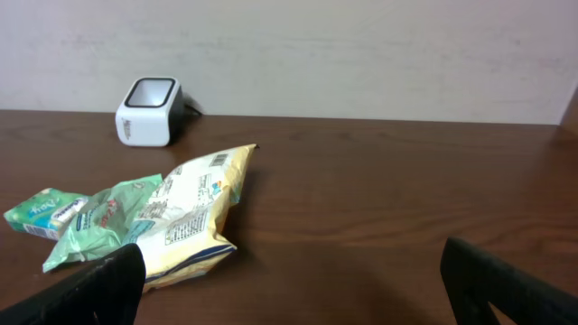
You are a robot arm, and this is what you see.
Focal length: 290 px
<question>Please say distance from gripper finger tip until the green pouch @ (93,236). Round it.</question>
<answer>Estimated at 26 cm.</answer>
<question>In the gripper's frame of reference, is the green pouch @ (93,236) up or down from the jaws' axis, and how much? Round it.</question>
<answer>Move 11 cm down.</answer>
